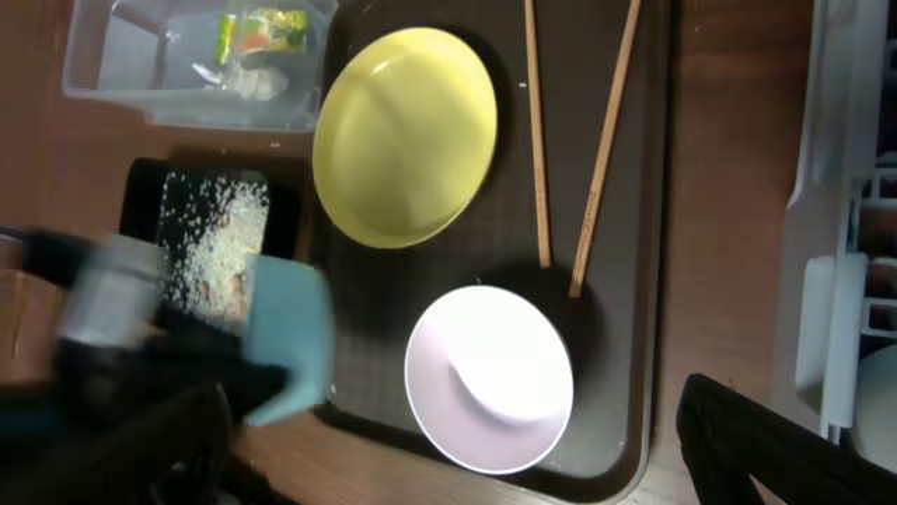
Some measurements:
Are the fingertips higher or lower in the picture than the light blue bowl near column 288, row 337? lower
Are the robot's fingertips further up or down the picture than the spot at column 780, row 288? down
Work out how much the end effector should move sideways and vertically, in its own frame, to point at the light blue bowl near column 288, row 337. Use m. left by 0.096, then down by 0.092
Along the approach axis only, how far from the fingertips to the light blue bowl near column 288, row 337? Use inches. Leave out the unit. 6.2
